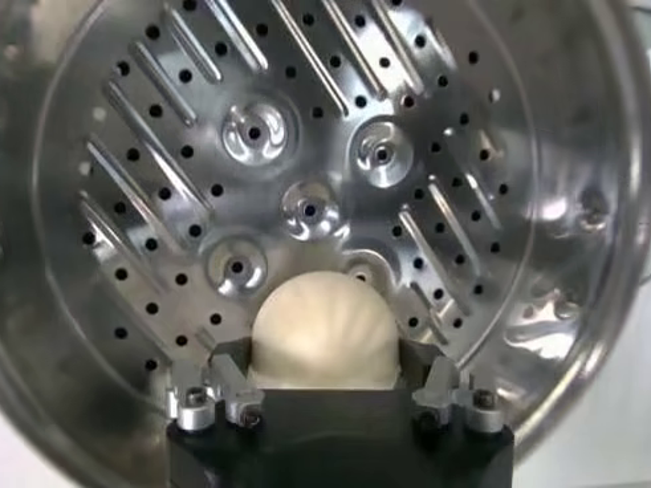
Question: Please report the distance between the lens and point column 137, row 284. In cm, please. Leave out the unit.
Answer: 24.1

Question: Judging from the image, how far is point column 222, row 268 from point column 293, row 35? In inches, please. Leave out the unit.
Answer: 5.3

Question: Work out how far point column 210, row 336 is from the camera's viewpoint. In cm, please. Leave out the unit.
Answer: 26.3

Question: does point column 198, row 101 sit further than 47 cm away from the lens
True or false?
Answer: False

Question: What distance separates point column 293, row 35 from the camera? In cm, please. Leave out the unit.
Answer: 23.4

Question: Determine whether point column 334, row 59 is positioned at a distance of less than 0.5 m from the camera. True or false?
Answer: True

